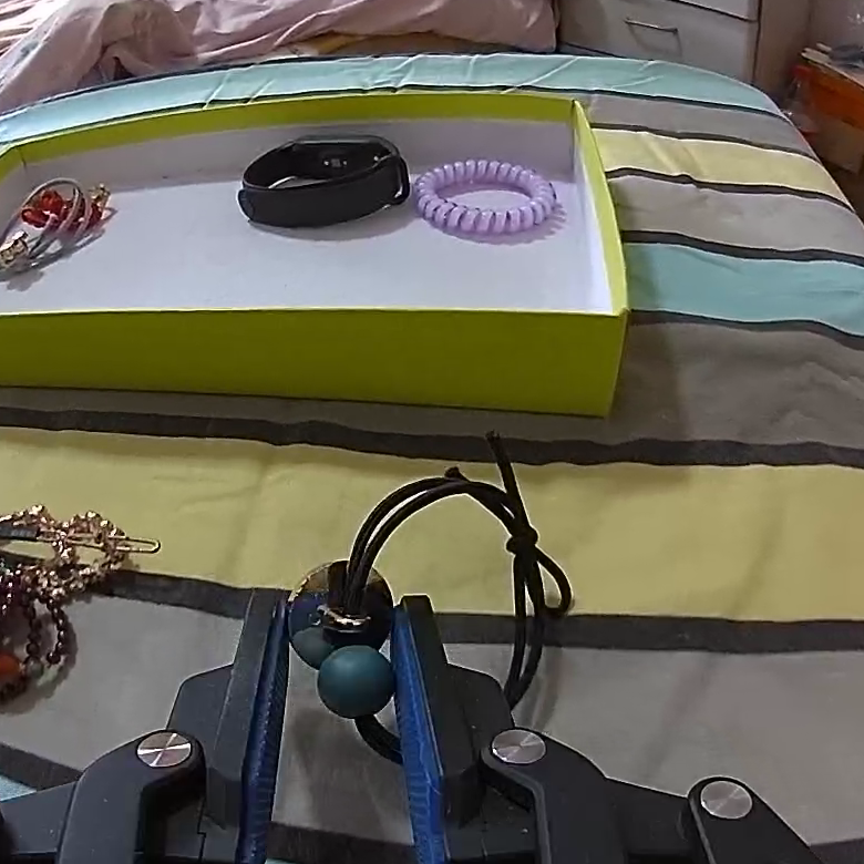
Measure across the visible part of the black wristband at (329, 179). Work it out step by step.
Actual size ≈ 6.5 cm
Edge pixels: (238, 195), (406, 167)
Size in the image = √((406 - 238)² + (195 - 167)²) = 170 px
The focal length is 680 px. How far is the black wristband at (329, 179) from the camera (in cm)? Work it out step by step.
Depth = focal length × actual size / size in the image = 680 × 6.5 / 170 = 26.0 cm
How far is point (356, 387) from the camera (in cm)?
18.0
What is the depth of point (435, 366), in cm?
16.9
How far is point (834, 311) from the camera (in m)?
0.18
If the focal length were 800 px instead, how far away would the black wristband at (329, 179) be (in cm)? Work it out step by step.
Depth = focal length × actual size / size in the image = 800 × 6.5 / 170 = 30.6 cm
